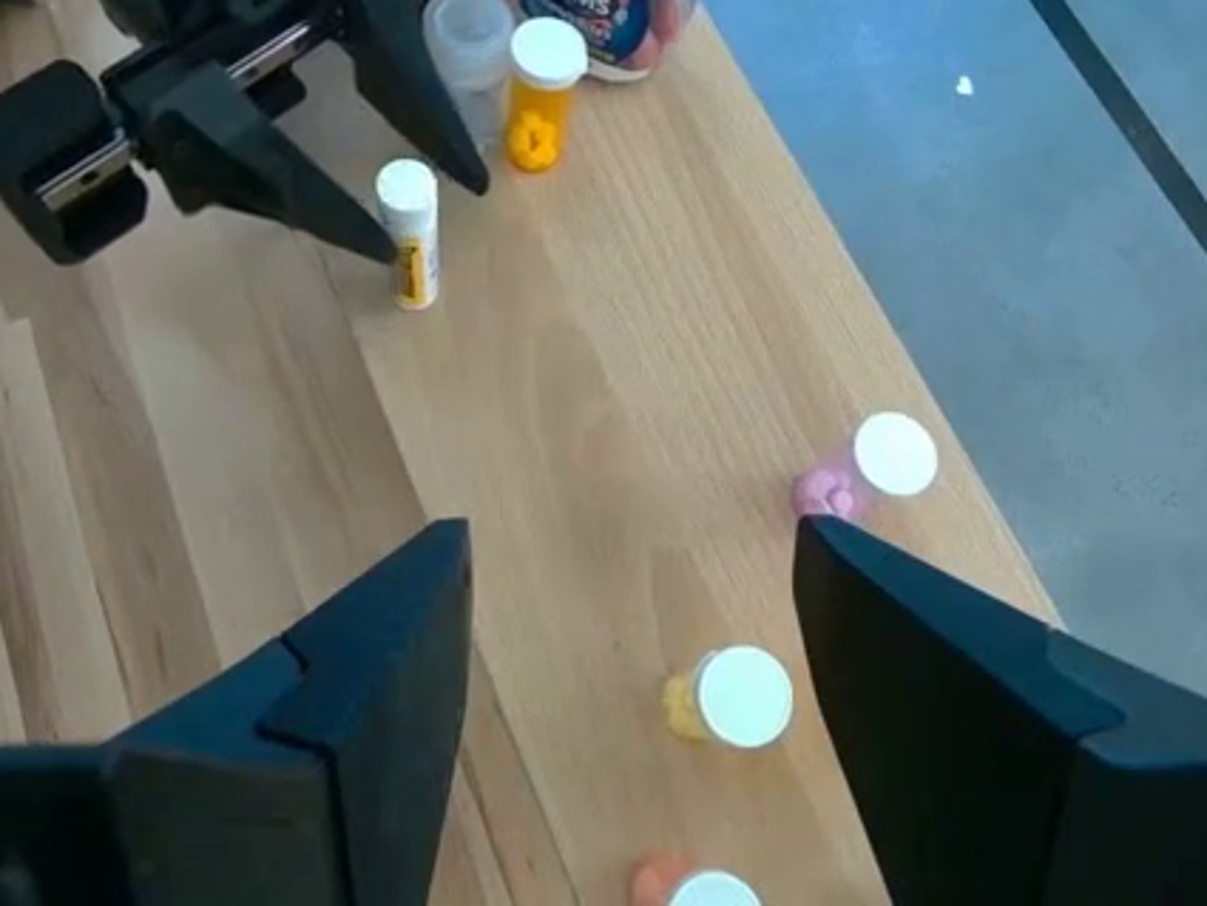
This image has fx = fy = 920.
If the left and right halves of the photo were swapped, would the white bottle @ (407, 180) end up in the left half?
no
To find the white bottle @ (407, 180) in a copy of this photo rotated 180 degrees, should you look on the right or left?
right
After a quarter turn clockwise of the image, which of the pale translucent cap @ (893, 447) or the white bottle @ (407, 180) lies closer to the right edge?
the white bottle
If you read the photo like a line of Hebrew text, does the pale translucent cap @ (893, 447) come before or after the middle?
before
